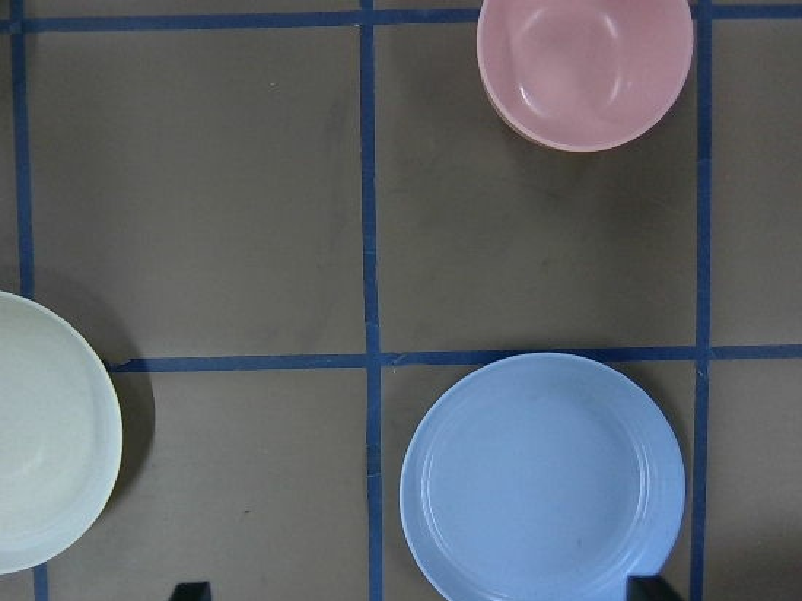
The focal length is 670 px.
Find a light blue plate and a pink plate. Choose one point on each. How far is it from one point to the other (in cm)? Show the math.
Light blue plate: pixel (544, 474), depth ≈ 49.1 cm
Pink plate: pixel (581, 73), depth ≈ 47.1 cm
Gap across the image ≈ 28.5 cm
Depth gap = 49.1 − 47.1 = 2.0 cm
Straight-line distance = √(gap across the image² + depth gap²) = √(28.5² + 2.0²) = 28.6 cm
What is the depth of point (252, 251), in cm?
48.3
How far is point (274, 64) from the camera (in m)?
0.475
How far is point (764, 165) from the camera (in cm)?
48.2
